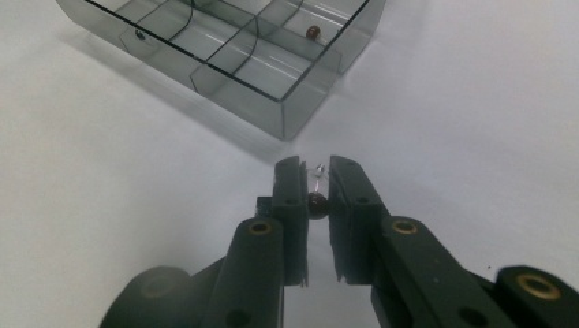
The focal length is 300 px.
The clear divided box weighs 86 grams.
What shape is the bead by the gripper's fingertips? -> Round
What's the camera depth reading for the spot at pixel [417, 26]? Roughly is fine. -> The depth at the spot at pixel [417, 26] is 22cm.
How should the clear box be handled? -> Keep it level and move it gently so the small items inside don't spill or get mixed up.
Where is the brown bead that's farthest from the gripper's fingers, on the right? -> In a compartment of the clear tray
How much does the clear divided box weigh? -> The clear divided box weighs 86 grams.
